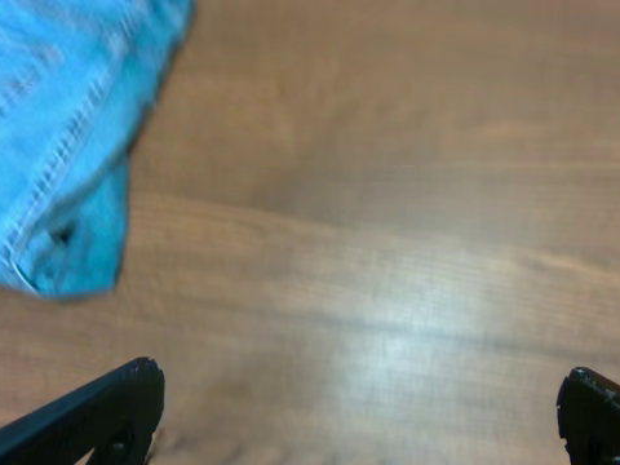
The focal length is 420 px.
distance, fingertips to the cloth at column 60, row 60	354 millimeters
